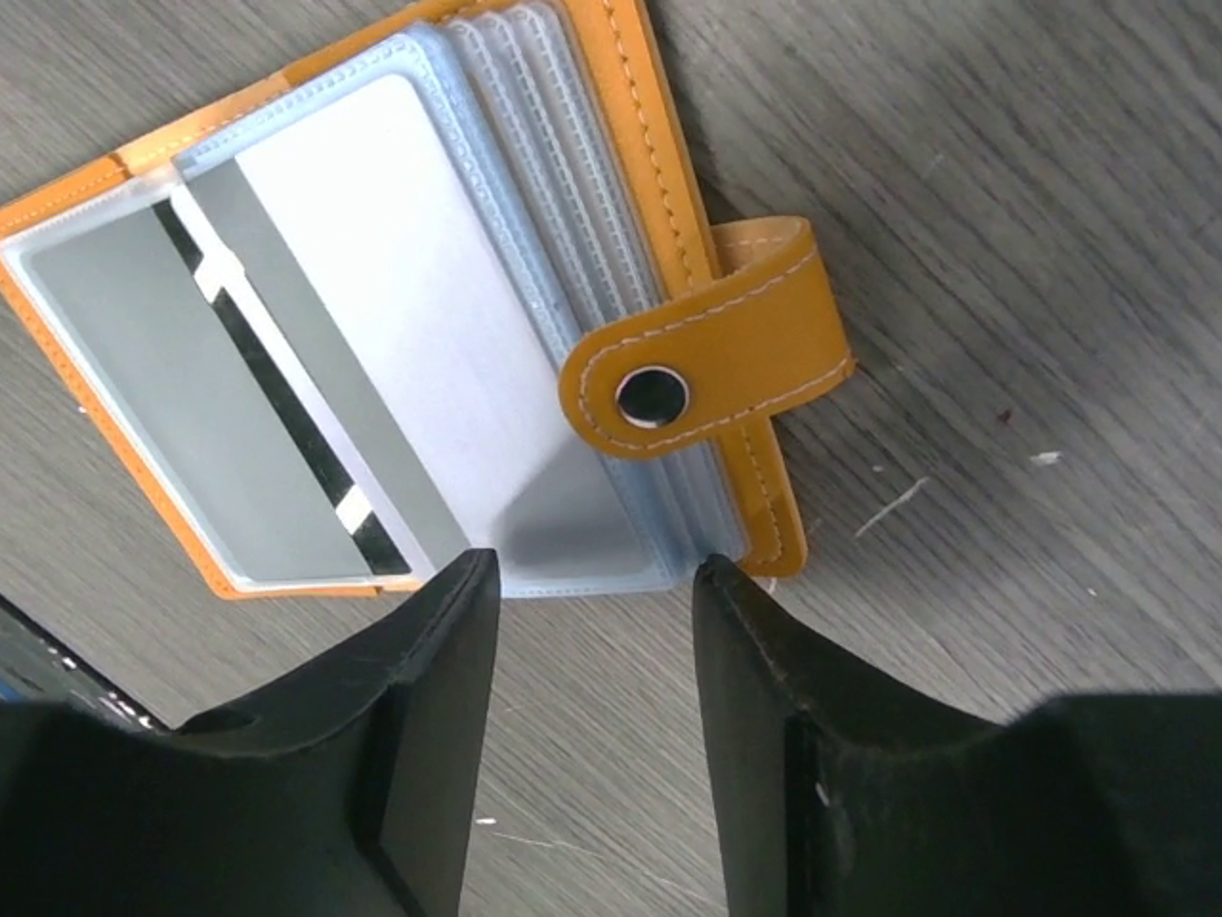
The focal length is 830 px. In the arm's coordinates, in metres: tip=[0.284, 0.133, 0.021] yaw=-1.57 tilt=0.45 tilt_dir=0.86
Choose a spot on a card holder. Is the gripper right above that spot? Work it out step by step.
Card holder: pixel (350, 438)
Where the gripper would land: (590, 568)
Error right in the image ≈ -0.047 m
Error up in the image ≈ 0.018 m
Image right, in the arm's axes = (cos(yaw), sin(yaw)) = (cos(-1.57), sin(-1.57)) = (0.001, -1.000)
Image up, in the arm's axes = (-sin(yaw), cos(yaw)) = (1.000, 0.001)
Move = error right × image right + error up × image up = -0.047 × (0.001, -1.000) + 0.018 × (1.000, 0.001) = (0.018, 0.047) m
Goal = tip + move = (0.284, 0.133) + (0.018, 0.047) = (0.302, 0.180) m
Length of the move = √(0.018² + 0.047²) = 0.050 m
Lined up (within 0.02 m)? 0.050 ≥ 0.02, so no
